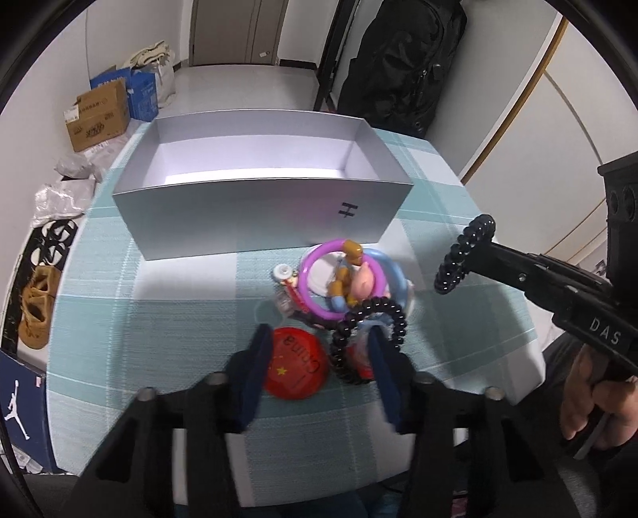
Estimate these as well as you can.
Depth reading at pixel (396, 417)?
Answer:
roughly 6.7 cm
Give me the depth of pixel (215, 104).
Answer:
roughly 107.5 cm
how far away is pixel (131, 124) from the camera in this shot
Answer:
roughly 68.8 cm
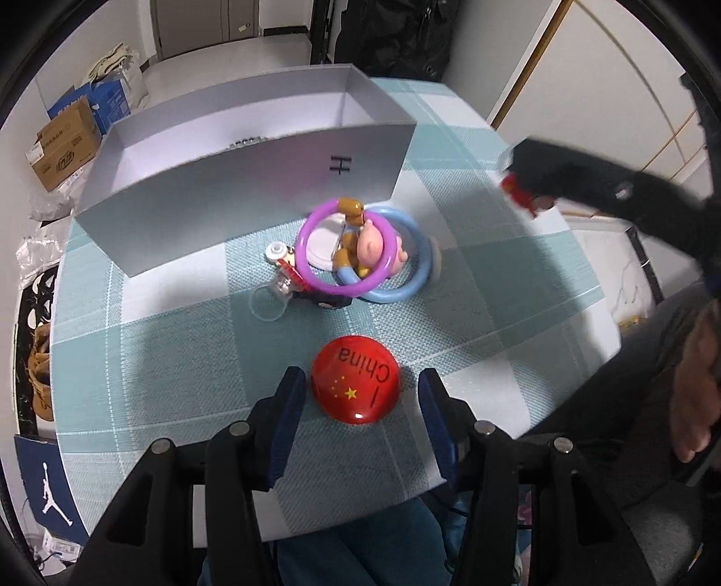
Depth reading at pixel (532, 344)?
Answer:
roughly 15.3 cm
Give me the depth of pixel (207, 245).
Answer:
roughly 14.3 cm
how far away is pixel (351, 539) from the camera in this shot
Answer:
roughly 21.2 cm
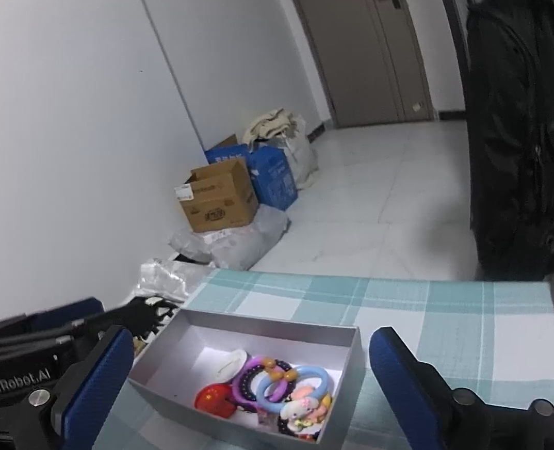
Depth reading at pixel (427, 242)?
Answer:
roughly 103.3 cm
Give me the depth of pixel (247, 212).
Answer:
roughly 123.0 cm
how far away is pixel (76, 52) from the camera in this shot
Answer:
roughly 86.6 cm
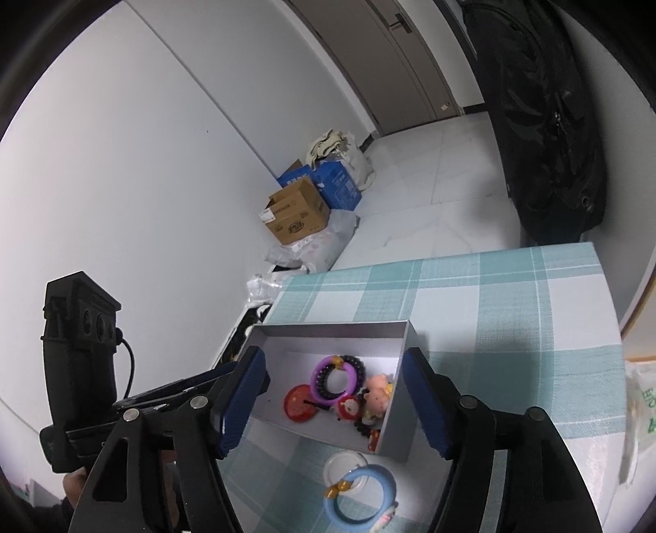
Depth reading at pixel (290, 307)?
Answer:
roughly 37.3 cm
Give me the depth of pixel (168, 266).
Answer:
roughly 88.7 cm
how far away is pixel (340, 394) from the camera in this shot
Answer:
roughly 22.5 cm
